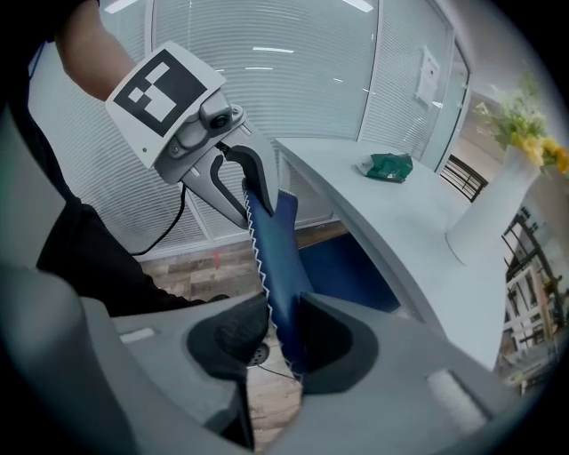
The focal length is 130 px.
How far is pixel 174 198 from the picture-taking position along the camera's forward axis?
66.2 centimetres

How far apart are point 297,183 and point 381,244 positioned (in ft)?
2.509

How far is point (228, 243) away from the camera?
1.075m

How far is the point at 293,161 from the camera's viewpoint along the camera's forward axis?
476mm

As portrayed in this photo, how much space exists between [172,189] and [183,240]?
0.460 metres

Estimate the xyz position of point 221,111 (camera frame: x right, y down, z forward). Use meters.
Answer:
(-0.052, -0.093, 0.081)

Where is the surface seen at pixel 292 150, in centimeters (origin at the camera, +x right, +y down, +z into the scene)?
(2.4, -28.4, 45.4)

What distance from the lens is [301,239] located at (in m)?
1.156

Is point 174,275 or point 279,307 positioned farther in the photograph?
point 174,275

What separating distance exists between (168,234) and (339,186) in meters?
1.154

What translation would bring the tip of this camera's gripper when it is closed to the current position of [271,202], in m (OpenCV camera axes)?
(-0.011, -0.084, 0.058)

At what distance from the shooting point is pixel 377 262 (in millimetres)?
217

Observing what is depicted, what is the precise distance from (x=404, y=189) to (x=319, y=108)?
1.972 feet

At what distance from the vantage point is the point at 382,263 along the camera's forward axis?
0.203 metres

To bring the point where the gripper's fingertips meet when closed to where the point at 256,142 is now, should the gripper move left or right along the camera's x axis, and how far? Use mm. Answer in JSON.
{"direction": "left", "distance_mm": 26}

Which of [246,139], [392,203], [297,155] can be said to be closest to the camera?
[246,139]

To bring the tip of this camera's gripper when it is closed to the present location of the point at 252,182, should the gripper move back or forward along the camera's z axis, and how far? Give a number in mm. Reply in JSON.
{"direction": "forward", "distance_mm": 69}

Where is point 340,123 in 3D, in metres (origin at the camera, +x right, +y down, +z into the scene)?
(0.318, -0.618, 0.642)

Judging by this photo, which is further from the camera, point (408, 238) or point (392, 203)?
point (392, 203)

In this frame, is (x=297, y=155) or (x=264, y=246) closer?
(x=264, y=246)

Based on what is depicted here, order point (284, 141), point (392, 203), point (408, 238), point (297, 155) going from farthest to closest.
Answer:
1. point (284, 141)
2. point (297, 155)
3. point (392, 203)
4. point (408, 238)

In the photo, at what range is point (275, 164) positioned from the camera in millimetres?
151

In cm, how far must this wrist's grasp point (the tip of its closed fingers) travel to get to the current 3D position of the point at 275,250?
4.1

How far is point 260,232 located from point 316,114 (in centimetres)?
78.2

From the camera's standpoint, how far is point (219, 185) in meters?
0.135

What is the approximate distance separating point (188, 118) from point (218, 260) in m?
1.067

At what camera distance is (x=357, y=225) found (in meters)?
0.234
